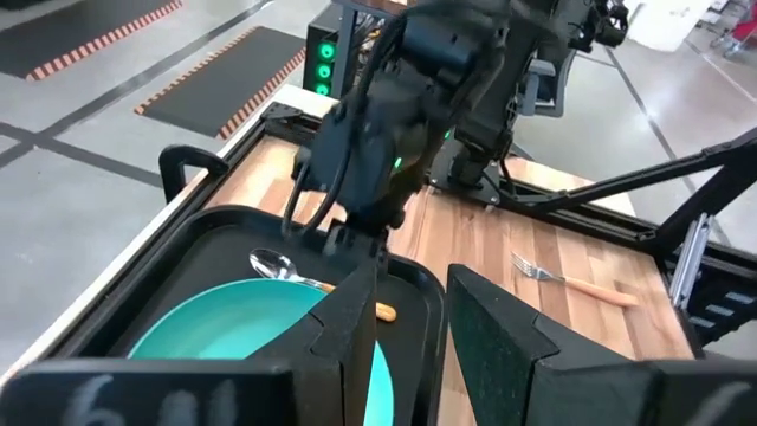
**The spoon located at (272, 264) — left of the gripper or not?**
Yes.

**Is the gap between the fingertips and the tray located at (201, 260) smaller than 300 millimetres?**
No.

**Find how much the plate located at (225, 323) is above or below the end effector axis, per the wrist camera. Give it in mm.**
197 millimetres down.

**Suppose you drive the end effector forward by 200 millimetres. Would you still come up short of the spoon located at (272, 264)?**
Yes.

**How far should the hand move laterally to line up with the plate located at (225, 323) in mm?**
181 millimetres to the left.

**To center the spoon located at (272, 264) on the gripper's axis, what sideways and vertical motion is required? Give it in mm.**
148 millimetres to the left; 166 millimetres down.

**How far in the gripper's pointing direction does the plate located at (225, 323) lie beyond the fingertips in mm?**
255 millimetres.

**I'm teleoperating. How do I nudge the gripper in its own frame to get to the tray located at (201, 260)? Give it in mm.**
236 millimetres to the left; 160 millimetres down; 332 millimetres forward.

